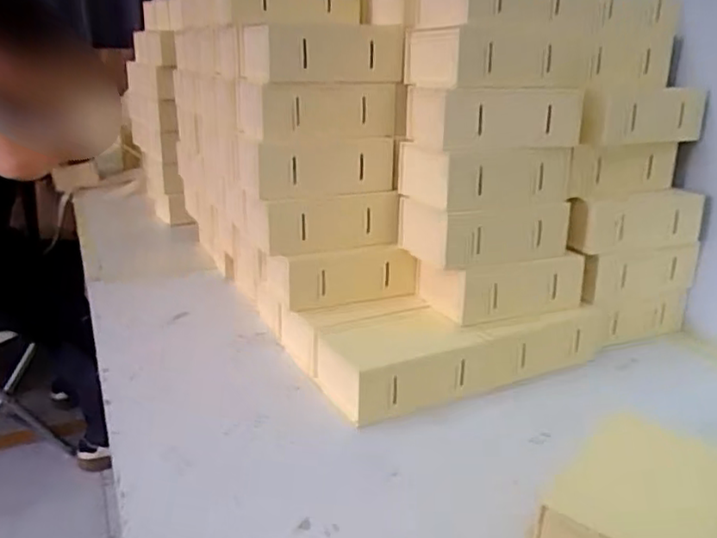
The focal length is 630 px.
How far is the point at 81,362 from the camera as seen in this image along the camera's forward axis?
156.5cm

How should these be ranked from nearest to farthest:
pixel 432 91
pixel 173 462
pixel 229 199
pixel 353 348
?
pixel 173 462 → pixel 353 348 → pixel 432 91 → pixel 229 199

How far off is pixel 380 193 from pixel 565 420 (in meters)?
0.32

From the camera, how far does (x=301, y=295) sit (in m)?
0.72

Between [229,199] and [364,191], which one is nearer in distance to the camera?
[364,191]

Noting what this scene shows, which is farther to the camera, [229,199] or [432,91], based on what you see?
[229,199]

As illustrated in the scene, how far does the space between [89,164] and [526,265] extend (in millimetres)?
1220

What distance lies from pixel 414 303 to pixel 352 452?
0.22 meters

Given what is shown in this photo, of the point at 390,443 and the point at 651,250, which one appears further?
the point at 651,250

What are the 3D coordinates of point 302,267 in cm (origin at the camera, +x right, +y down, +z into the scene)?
(-6.3, -0.1, 71.2)

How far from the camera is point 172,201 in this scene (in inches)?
47.53

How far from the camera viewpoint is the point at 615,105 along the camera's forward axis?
0.73 m

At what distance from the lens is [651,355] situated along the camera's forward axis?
76.4cm

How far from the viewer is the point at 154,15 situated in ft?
4.22

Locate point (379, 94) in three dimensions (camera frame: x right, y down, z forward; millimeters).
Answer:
(24, -202, 733)

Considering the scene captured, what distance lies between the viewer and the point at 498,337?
658 mm

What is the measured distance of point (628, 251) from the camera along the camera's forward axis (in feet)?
2.46

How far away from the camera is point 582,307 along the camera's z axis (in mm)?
741

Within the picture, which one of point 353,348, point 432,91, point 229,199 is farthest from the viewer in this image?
point 229,199

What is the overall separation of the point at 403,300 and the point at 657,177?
0.36 meters

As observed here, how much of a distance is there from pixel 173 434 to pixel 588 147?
53.6 cm

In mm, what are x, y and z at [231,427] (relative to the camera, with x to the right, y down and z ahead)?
(-122, 151, 606)

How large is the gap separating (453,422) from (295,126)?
351 mm
